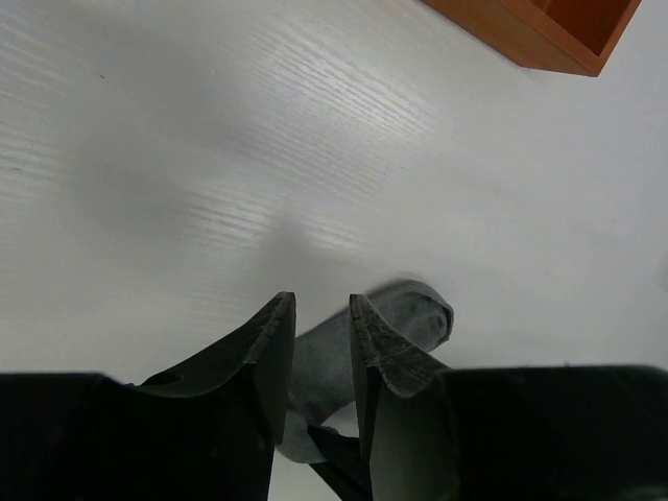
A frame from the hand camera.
(1) what depth is the spot at pixel (377, 169) at
I need it in inches. A rough figure will do. Use a full sentence.
Solution: From the lens, the spot at pixel (377, 169) is about 9 in away.
(2) How distant is the spot at pixel (10, 331) from the spot at pixel (377, 169) in inches? A rough figure will do. Use a full sentence.
Solution: A string stretched from the spot at pixel (377, 169) to the spot at pixel (10, 331) would measure 8 in.
(3) What's the camera's distance to the spot at pixel (10, 331) in inches? A rough figure will do. Use a full sentence.
Solution: The distance from the camera to the spot at pixel (10, 331) comes out to 7 in.
(4) What is the distance between the camera and the spot at pixel (437, 108) in inches? A rough figure will do. Use a full sentence.
Solution: The photo places the spot at pixel (437, 108) at a depth of 9 in.
(5) quick q: the spot at pixel (188, 77) farther from cam than the spot at pixel (278, 192)?
Solution: No.
(6) How distant is the spot at pixel (407, 66) from the spot at pixel (500, 179) in inches? A rough figure will do. Use a full sentence.
Solution: The straight-line distance between the spot at pixel (500, 179) and the spot at pixel (407, 66) is 4 in.
